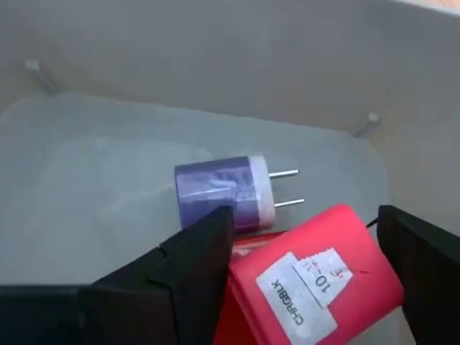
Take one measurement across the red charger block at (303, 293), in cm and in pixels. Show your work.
True size ≈ 3.7 cm
Edges: (248, 324), (380, 251)
Apparent size = √((380 - 248)² + (324 - 251)²) = 151 px
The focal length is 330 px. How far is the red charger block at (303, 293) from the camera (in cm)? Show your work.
Depth = focal length · true size / apparent size = 330 · 3.7 / 151 = 8.1 cm
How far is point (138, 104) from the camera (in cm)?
14.7
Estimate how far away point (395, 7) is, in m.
0.103
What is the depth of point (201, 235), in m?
0.081
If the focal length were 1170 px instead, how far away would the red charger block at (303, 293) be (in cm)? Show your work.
Depth = focal length · true size / apparent size = 1170 · 3.7 / 151 = 28.7 cm
